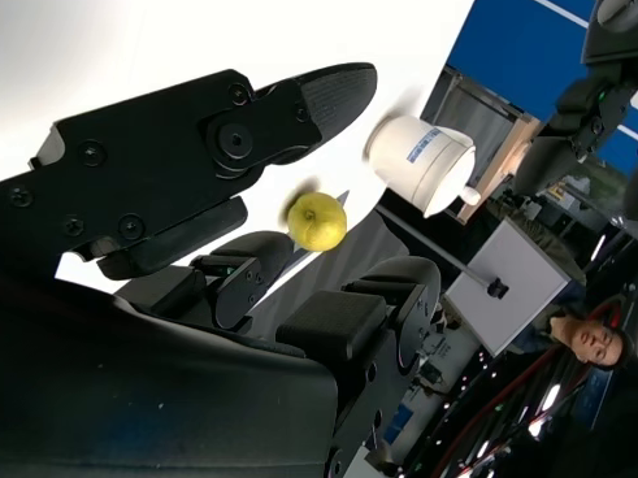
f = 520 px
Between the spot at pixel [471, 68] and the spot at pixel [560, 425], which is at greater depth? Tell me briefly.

Looks like the spot at pixel [560, 425].

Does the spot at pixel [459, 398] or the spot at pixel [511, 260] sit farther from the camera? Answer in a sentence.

I think the spot at pixel [459, 398].

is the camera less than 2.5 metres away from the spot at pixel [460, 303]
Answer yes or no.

Yes.

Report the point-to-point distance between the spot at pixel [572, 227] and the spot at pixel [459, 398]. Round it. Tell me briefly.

approx 2.3 metres

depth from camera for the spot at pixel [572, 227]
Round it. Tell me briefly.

5.6 metres, roughly.

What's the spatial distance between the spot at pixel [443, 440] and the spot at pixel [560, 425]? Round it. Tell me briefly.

Just about 1.2 metres.

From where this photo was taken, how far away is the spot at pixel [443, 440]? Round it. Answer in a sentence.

The spot at pixel [443, 440] sits about 5.0 metres away.

